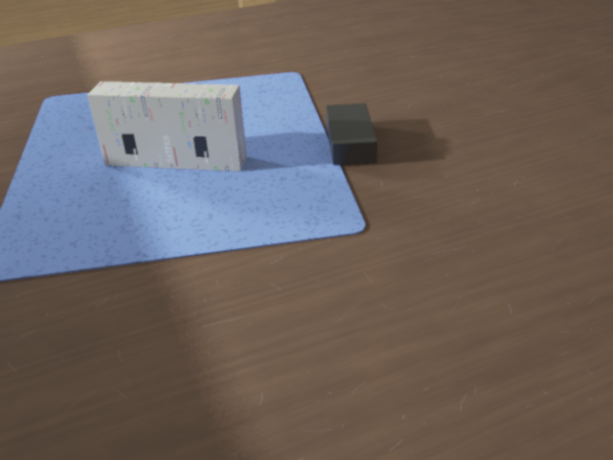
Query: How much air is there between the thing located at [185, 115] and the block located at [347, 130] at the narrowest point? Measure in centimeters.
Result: 9.5 centimeters
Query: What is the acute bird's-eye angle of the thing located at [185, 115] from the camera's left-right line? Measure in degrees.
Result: 8°
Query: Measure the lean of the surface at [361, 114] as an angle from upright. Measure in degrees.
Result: 90°
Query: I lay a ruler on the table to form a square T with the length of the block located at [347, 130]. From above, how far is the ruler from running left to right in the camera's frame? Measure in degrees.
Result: 1°
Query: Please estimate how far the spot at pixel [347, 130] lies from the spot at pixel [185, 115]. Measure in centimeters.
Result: 17.6 centimeters
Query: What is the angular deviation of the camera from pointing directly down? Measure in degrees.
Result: 54°
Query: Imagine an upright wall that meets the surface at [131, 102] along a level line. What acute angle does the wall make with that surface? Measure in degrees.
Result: 0°
